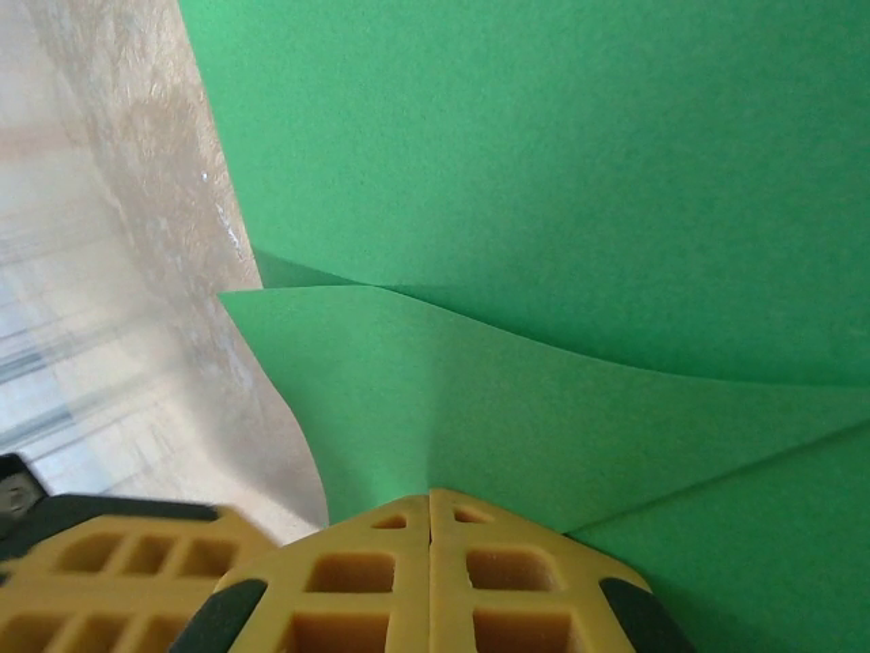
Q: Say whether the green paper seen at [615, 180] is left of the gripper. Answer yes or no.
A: no
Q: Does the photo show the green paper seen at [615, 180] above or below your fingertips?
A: above
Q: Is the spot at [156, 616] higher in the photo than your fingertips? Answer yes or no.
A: no
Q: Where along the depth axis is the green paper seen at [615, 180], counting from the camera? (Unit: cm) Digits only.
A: 4.8
